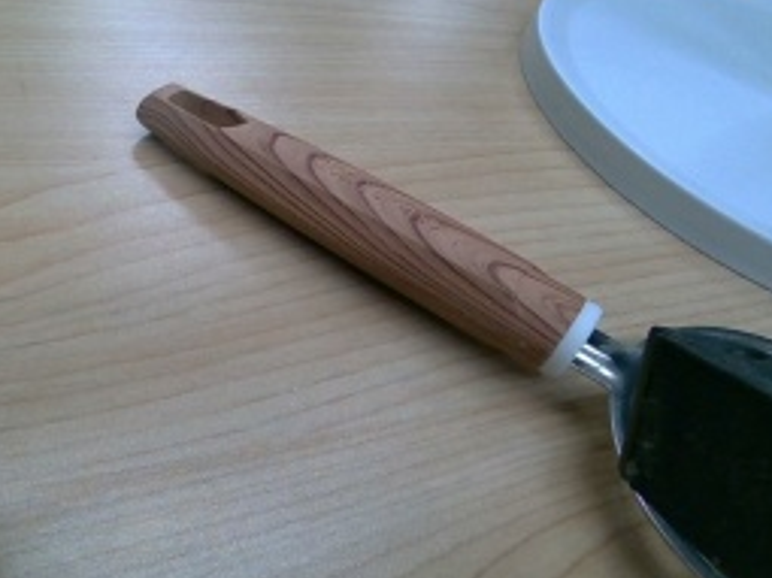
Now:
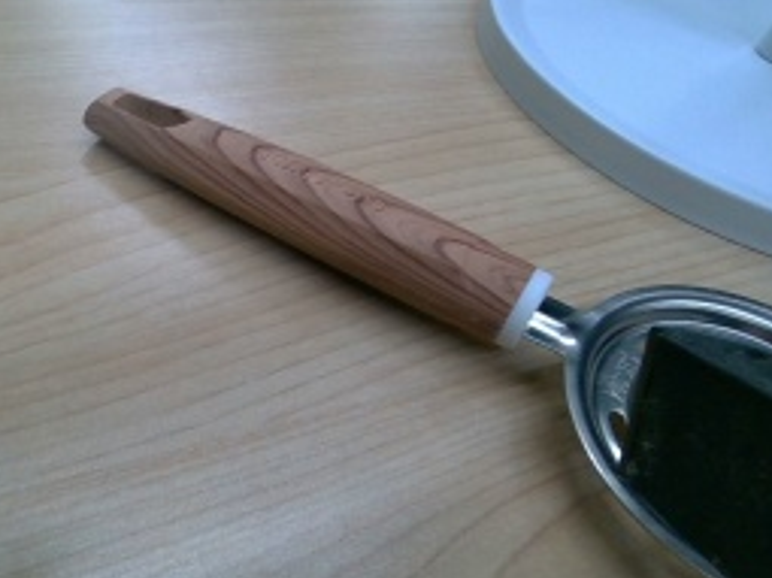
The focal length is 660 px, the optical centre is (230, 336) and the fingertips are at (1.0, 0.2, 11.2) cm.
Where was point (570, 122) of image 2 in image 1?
[615, 158]
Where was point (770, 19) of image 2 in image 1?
out of view
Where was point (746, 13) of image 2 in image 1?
out of view
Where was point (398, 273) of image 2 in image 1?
[448, 293]
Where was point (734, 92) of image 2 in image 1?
[770, 141]
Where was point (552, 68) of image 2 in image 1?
[597, 102]
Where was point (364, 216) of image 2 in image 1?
[419, 233]
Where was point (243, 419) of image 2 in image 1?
[288, 426]
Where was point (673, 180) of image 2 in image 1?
[712, 222]
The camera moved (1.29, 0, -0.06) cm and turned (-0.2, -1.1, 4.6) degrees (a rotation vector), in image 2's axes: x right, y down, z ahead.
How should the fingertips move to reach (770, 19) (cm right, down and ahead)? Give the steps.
Same point in image 1: out of view, so can't triangulate
Depth by eye ~ 24.9 cm
Right of the camera ~ 20.6 cm
Down from the camera ~ -12.1 cm
Offset = (right, down, depth) - fingertips = (20.6, -12.1, 24.9) - (1.0, 0.2, 11.2) = (19.6, -12.3, 13.7) cm
Would the fingertips close on that exact spot? no
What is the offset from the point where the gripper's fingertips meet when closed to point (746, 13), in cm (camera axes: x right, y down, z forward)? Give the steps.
Same point in image 1: out of view, so can't triangulate
Depth by eye ~ 25.1 cm
Right of the camera ~ 19.8 cm
Down from the camera ~ -12.4 cm
Offset = (right, down, depth) - fingertips = (19.8, -12.4, 25.1) - (1.0, 0.2, 11.2) = (18.8, -12.6, 13.9) cm
Would the fingertips close on that exact spot? no
